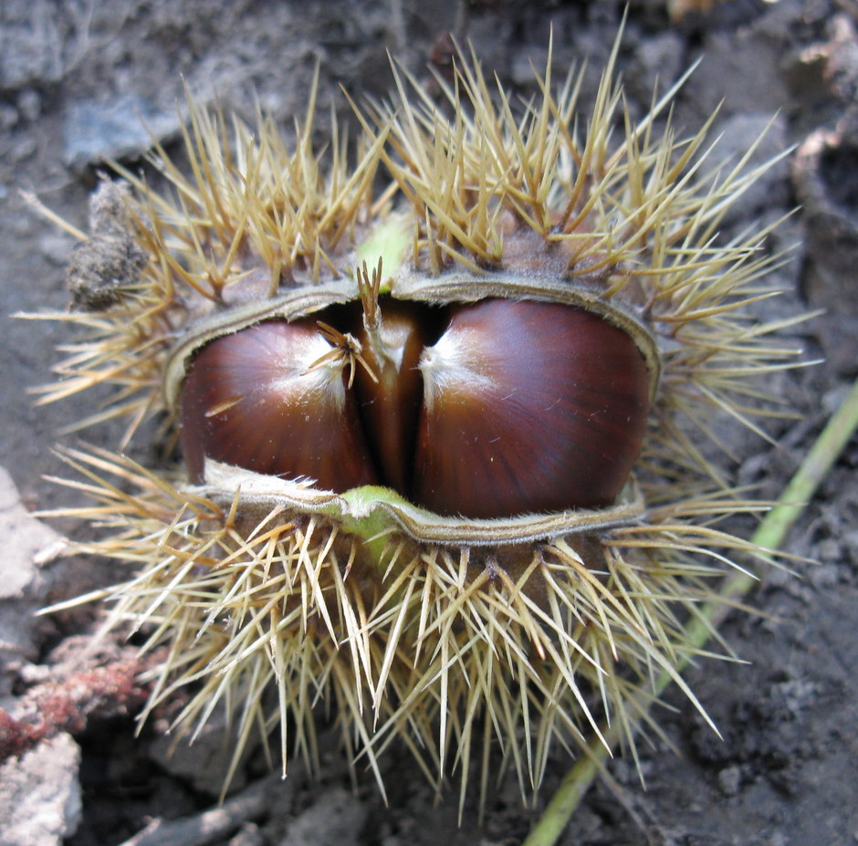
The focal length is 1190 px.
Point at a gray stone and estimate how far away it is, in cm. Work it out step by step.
Location: (114, 129)
Edge pixels: (65, 140), (178, 116)
Span in the image = sqrt((178 - 65)**2 + (140 - 116)**2) = 116 px
Physical span ~ 1.6 cm
Depth = focal length * physical span / span in the image = 1190 * 1.6 / 116 = 16.4 cm
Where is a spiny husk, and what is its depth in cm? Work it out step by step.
Location: (395, 580)
Edge pixels: (286, 756), (614, 55)
Span in the image = sqrt((614 - 286)**2 + (756 - 55)**2) = 774 px
Physical span ~ 8.5 cm
Depth = focal length * physical span / span in the image = 1190 * 8.5 / 774 = 13.1 cm
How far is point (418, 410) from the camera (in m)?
0.125
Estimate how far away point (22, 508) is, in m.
0.150
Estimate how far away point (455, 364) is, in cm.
12.0
